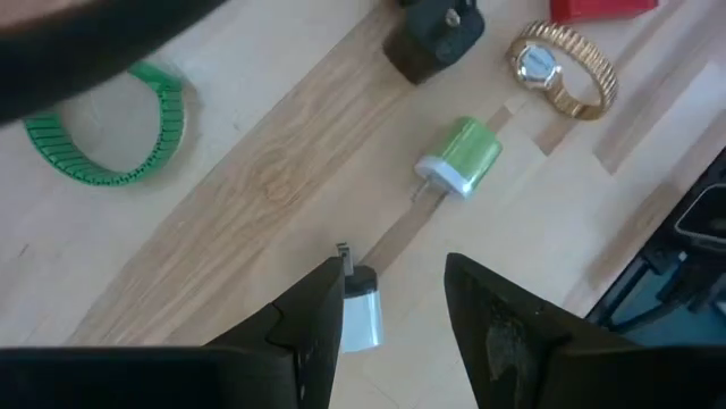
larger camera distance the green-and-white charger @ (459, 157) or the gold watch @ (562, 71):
The gold watch
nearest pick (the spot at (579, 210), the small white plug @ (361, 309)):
The small white plug @ (361, 309)
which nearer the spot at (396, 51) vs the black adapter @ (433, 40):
The black adapter @ (433, 40)
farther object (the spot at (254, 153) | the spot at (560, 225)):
The spot at (560, 225)
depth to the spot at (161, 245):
7.1 inches
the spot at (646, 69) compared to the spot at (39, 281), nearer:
The spot at (39, 281)
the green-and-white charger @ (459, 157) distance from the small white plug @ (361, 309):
3.5 inches
